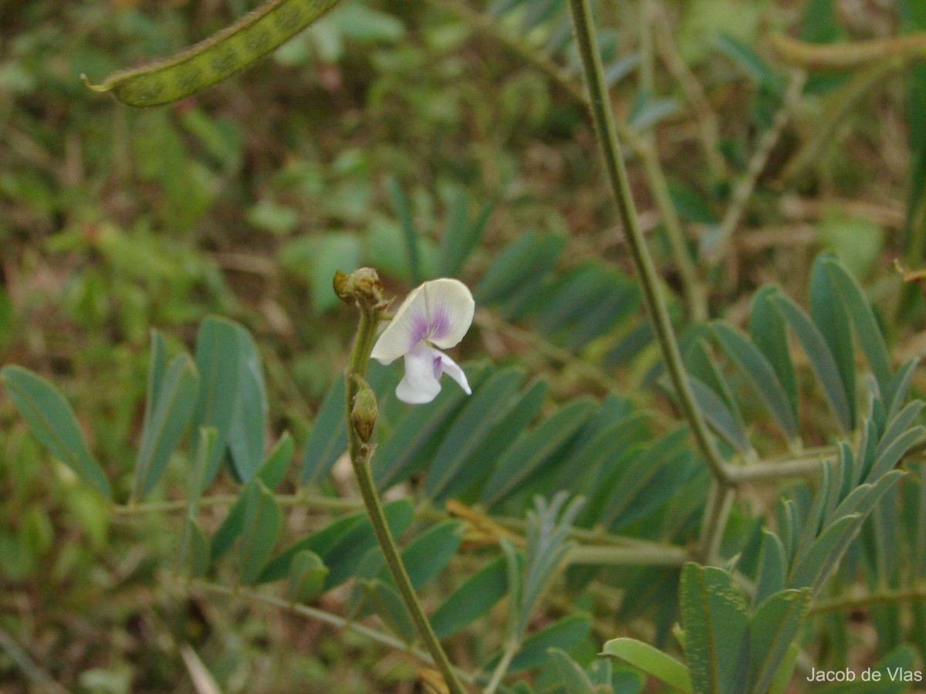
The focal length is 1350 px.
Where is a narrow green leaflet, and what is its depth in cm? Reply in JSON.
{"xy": [834, 325], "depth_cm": 27.5}
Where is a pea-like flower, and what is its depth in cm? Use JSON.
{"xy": [426, 335], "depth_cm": 20.7}
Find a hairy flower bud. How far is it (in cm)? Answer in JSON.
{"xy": [364, 411], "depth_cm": 18.8}
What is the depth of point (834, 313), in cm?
27.3
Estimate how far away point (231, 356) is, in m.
0.283
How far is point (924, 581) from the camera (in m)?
0.295
